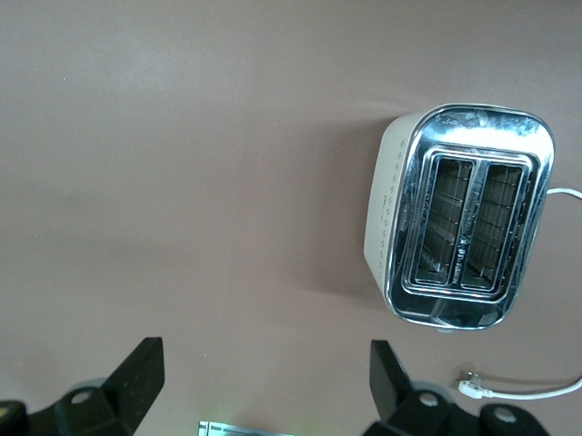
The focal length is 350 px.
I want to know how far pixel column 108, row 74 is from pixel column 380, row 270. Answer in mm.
Approx. 492 mm.
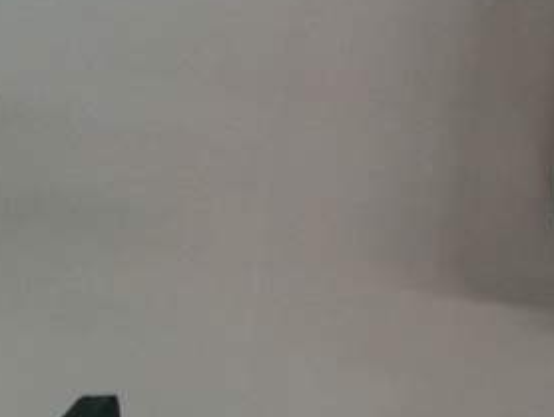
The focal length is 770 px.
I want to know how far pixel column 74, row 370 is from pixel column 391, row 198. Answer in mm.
Approx. 297 mm.
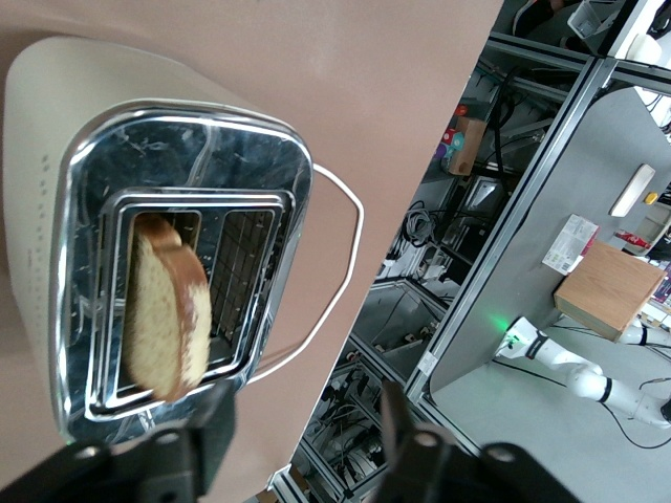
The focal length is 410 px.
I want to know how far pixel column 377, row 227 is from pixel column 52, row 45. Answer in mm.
Approx. 510 mm.
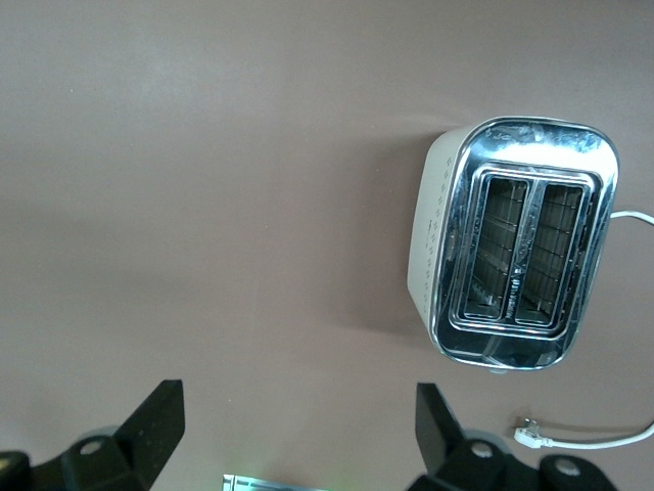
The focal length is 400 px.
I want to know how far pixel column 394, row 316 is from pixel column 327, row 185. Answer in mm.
Approx. 217 mm.
